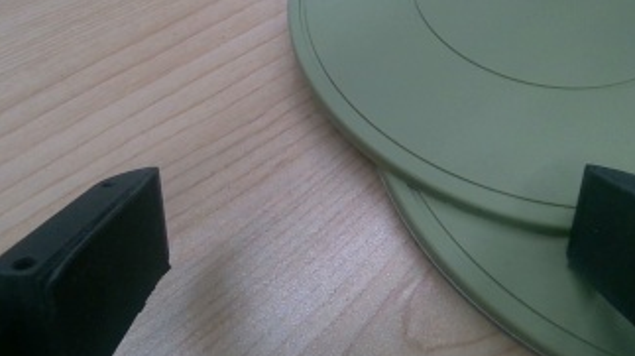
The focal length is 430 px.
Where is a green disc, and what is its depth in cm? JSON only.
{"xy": [502, 260], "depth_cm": 9.8}
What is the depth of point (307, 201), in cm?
12.1
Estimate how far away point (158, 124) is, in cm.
13.7
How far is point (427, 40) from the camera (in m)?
0.126
